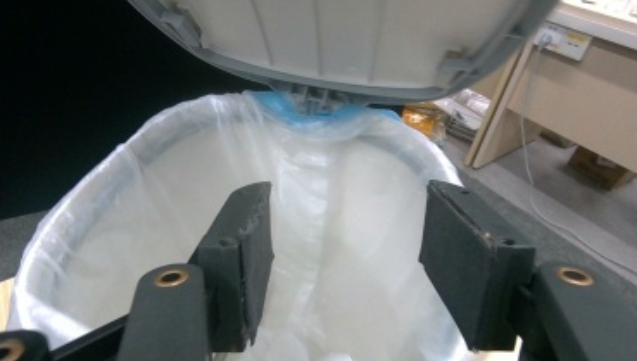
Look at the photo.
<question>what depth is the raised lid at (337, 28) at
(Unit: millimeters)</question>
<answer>Maybe 195 millimeters.</answer>
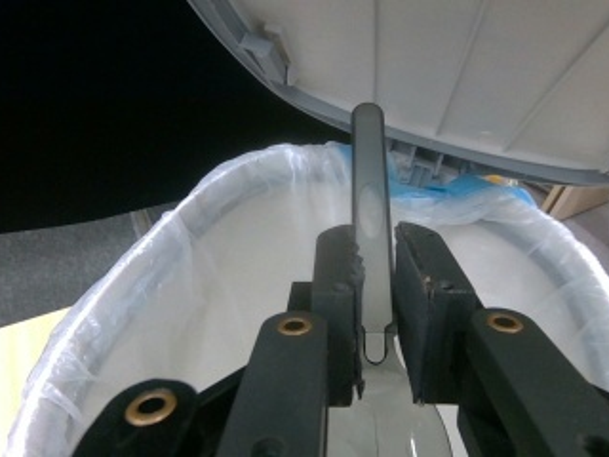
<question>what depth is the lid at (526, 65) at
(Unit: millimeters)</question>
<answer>Maybe 130 millimeters.</answer>
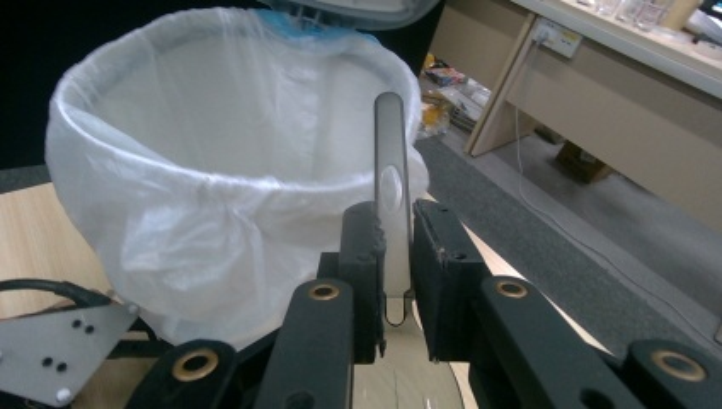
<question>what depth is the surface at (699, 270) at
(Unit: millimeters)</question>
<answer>Maybe 1525 millimeters.</answer>
